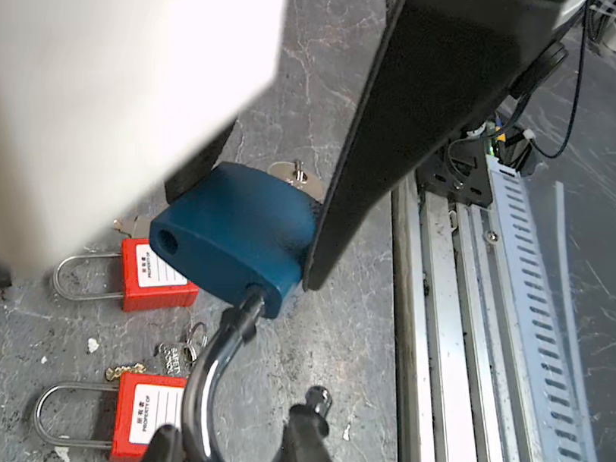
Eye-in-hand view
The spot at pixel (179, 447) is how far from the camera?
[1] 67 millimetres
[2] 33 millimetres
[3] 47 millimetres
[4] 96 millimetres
4
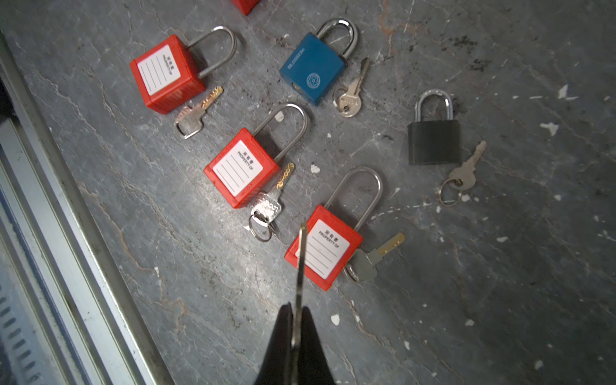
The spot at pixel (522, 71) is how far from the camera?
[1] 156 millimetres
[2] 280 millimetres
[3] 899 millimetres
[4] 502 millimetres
1
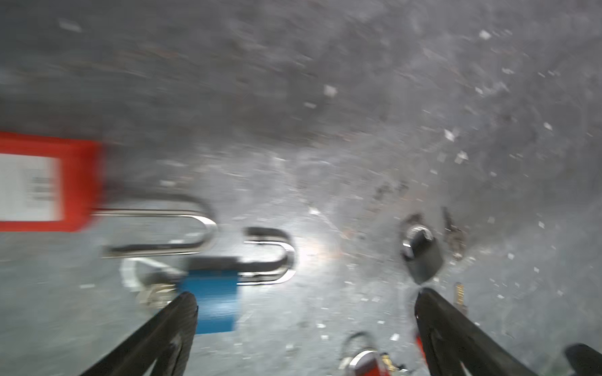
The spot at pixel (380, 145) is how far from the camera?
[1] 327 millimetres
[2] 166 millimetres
2
